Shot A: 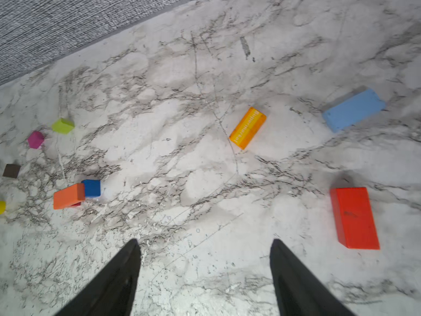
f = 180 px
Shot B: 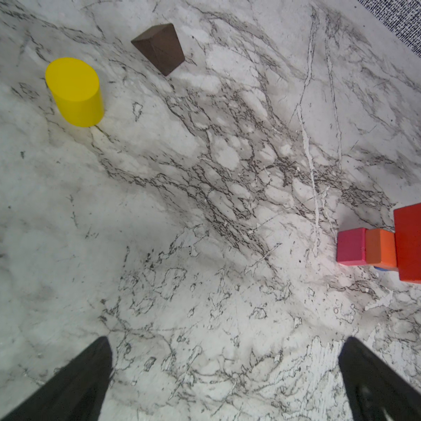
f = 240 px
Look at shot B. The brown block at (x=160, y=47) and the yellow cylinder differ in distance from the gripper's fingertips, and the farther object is the brown block.
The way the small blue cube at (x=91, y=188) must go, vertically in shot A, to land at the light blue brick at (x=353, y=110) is up.
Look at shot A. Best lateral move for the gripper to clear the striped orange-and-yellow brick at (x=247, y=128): left.
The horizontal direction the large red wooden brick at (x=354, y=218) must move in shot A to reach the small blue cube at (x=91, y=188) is left.
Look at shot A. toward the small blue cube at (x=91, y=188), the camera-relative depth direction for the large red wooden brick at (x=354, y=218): farther
